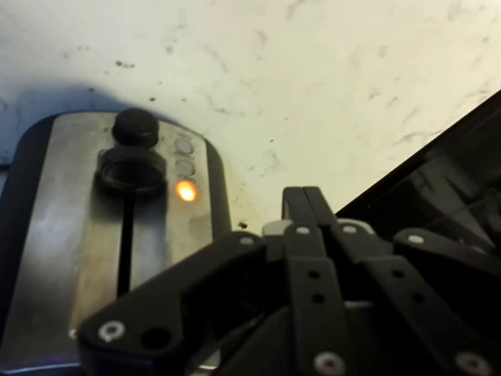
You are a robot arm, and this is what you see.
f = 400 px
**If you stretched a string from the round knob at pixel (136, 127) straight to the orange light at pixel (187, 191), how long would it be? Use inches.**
That's roughly 2.1 in.

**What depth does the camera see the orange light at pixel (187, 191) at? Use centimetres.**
25.5 cm, roughly.

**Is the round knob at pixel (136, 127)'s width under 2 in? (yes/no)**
Yes

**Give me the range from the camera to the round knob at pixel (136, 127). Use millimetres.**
About 259 mm from the camera.

